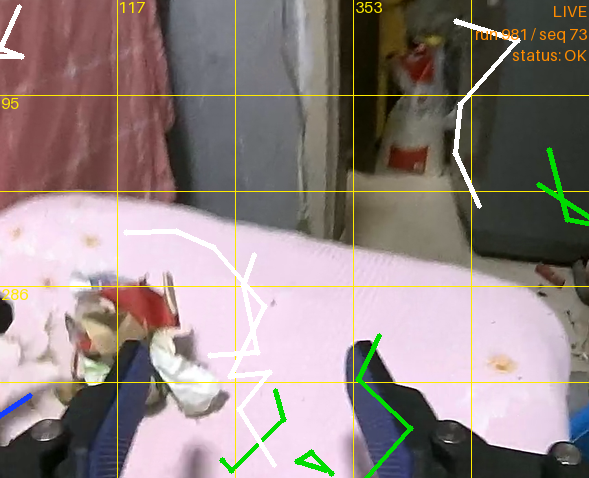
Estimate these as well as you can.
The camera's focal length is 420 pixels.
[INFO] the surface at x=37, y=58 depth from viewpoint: 0.364 m
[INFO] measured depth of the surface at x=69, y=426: 0.072 m
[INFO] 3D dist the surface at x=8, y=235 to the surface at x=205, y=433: 0.236 m
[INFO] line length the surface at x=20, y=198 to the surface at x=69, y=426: 0.416 m
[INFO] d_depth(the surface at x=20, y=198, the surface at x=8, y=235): 0.114 m
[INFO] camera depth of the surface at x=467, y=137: 1.213 m
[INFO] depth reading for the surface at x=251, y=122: 0.683 m
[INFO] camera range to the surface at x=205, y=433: 0.163 m
